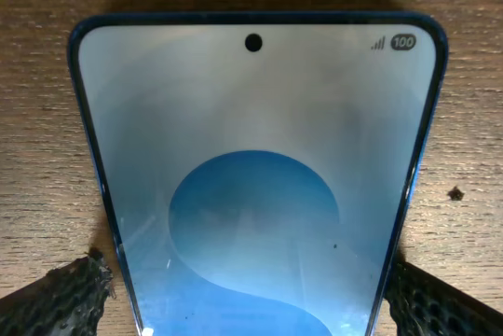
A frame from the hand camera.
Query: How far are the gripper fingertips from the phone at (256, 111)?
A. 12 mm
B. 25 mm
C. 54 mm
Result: C.
